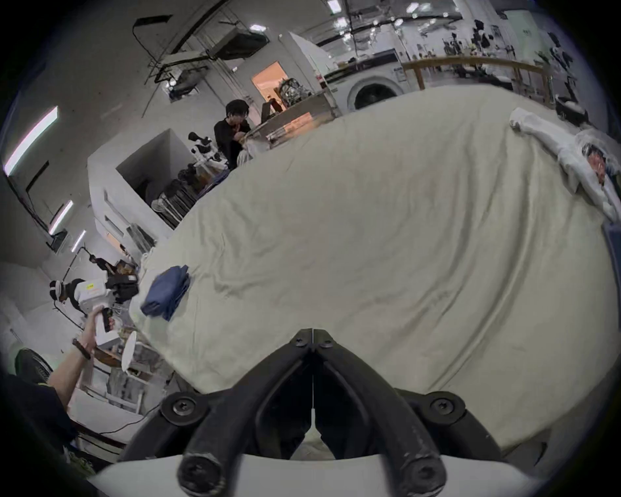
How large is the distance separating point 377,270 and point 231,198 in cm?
66.0

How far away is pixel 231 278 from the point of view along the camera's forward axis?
0.346 metres

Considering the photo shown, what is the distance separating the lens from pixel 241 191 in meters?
0.680

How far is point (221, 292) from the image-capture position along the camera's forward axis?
33.3 cm

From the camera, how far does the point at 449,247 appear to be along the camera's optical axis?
0.553 feet

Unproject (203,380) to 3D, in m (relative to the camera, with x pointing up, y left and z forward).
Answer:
(-0.215, 0.176, 0.223)

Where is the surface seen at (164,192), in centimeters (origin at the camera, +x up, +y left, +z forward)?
(135.5, 353.9, 350.4)

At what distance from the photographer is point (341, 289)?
0.213 meters

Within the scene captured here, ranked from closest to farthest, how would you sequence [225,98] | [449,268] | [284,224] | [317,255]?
[449,268] < [317,255] < [284,224] < [225,98]

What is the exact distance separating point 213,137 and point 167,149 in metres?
1.481

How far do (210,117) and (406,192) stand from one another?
6724 millimetres

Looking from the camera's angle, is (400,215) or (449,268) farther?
(400,215)

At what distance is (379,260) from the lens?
0.686ft

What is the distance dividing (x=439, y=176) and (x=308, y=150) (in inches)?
19.40

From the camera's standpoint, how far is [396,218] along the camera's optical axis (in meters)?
0.233

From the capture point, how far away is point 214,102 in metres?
4.445

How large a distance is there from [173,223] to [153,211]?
63.4 centimetres

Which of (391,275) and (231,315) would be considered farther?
(231,315)

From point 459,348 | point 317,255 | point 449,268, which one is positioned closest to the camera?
point 459,348

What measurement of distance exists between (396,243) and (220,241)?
1.452 ft

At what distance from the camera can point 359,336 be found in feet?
0.548

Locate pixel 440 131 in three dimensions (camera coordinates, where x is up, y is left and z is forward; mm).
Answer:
(264, -294, 299)
